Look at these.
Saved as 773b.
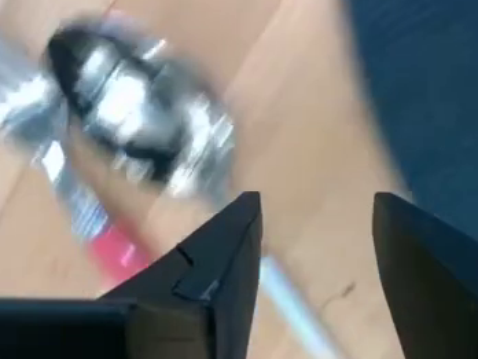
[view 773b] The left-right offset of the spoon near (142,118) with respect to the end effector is 5.0 centimeters to the left.
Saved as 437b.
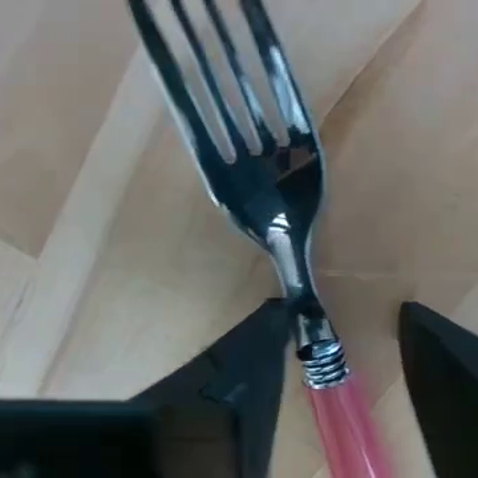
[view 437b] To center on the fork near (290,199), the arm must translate left.
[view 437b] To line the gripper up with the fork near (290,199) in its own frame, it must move 3.3 centimeters up.
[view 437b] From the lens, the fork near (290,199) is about 9.2 centimeters away.
